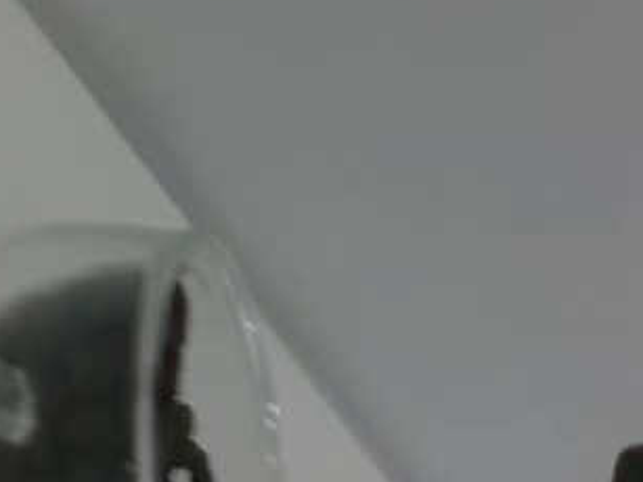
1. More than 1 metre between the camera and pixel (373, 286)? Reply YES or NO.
NO
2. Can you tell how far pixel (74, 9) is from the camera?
Maybe 0.394 metres.
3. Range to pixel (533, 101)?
Its depth is about 0.456 metres.
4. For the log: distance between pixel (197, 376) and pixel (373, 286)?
It's about 0.330 metres.
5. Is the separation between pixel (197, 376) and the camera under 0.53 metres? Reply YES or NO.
YES
